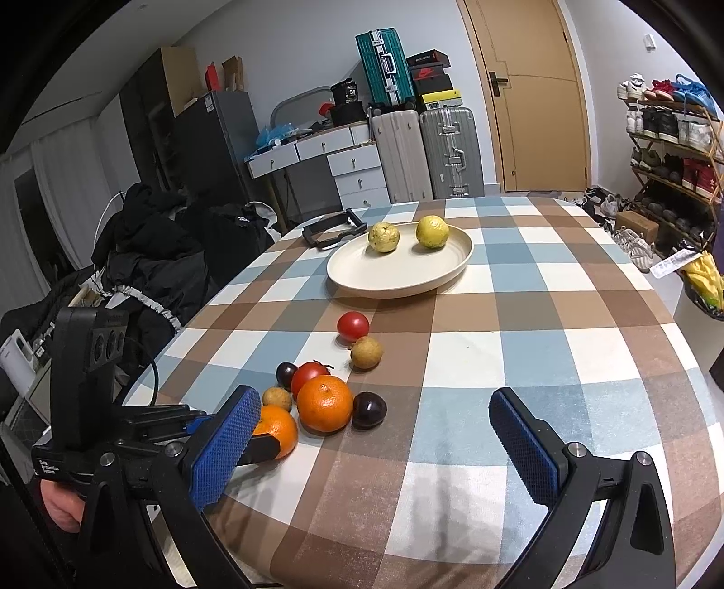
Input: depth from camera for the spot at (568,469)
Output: approximately 5.7cm
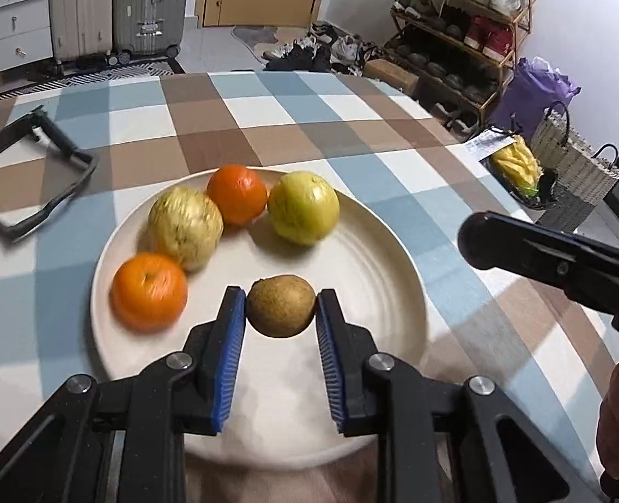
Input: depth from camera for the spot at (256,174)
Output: approximately 22.1cm
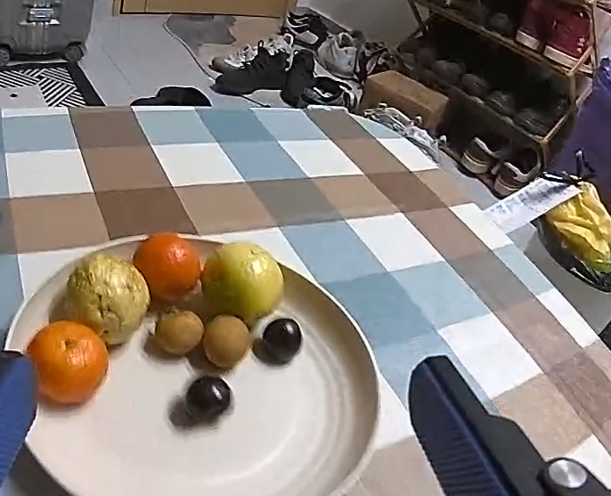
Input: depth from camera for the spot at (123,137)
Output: approximately 47.7cm
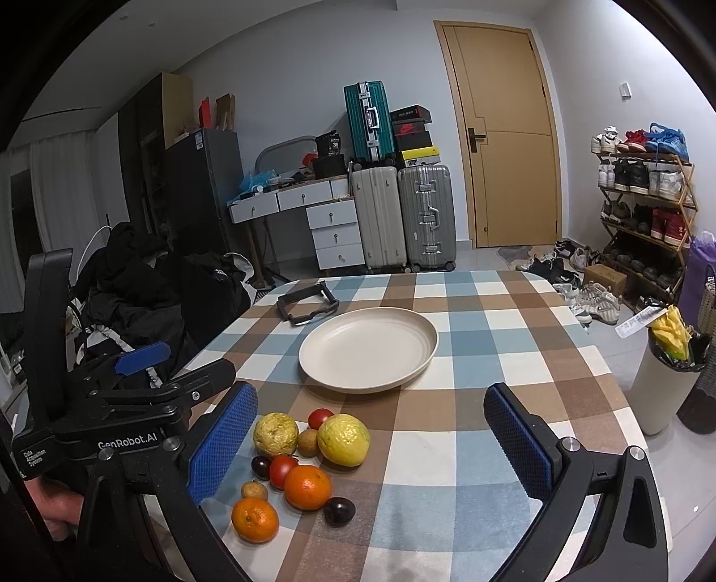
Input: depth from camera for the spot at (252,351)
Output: approximately 46.0cm
